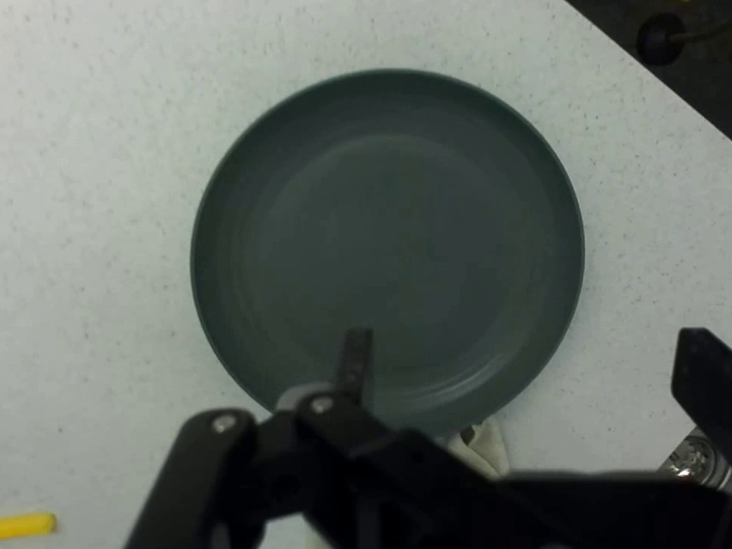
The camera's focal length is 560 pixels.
The photo places the towel near (483, 451) at a depth of 420 mm.
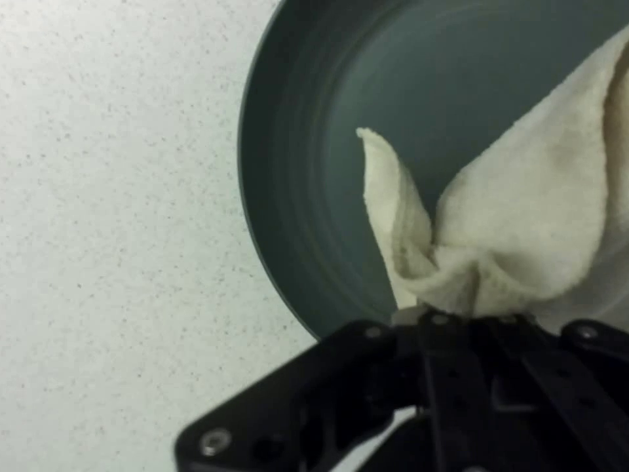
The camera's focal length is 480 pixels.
The photo places point (223, 315) at a depth of 307 mm.
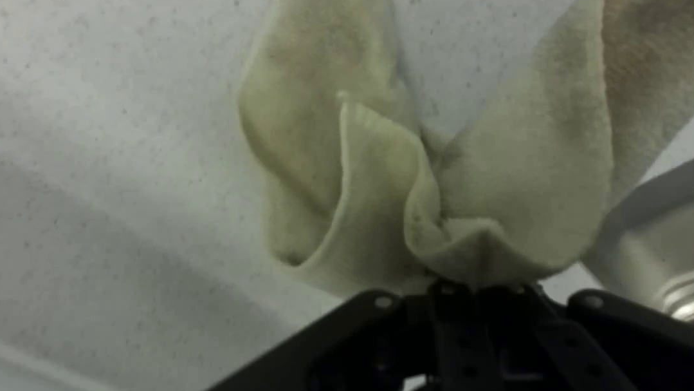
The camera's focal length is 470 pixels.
The photo places point (173, 174) at a depth of 293 mm.
